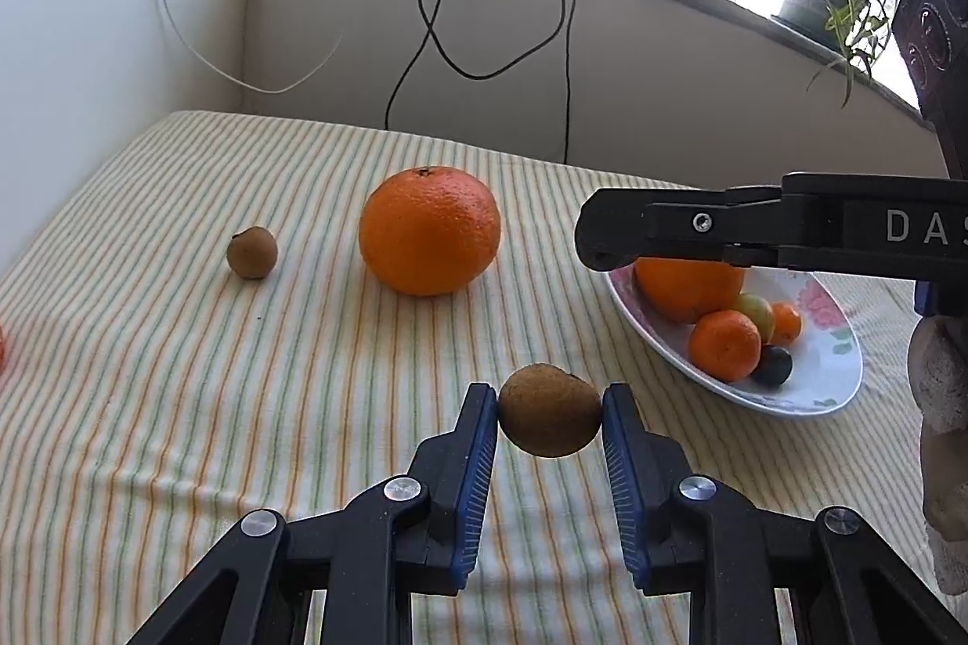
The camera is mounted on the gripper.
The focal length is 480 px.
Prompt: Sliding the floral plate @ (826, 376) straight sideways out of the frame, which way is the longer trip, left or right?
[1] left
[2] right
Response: [1]

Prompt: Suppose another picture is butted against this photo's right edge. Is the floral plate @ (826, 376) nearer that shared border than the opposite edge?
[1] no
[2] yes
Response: [2]

